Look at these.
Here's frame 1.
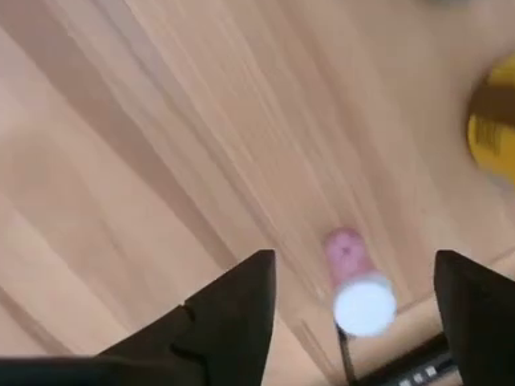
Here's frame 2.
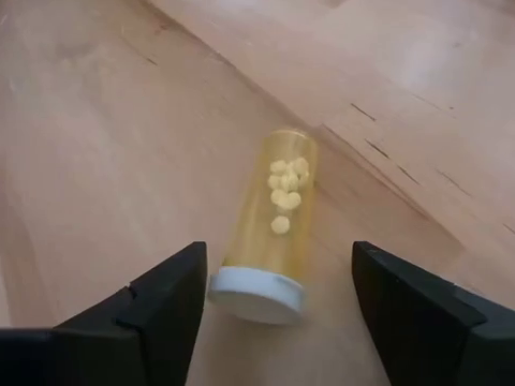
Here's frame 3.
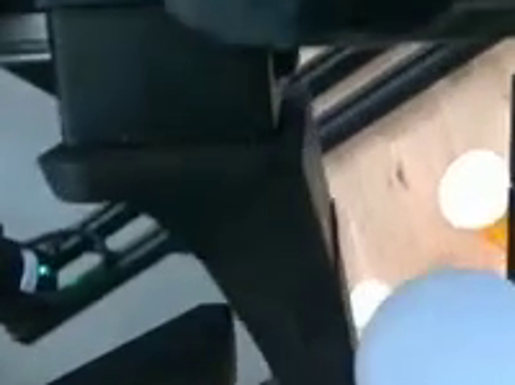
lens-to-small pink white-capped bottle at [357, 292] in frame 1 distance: 7.1 inches
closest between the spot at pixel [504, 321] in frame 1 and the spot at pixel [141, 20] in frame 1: the spot at pixel [504, 321] in frame 1
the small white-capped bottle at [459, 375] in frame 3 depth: 4.1 inches
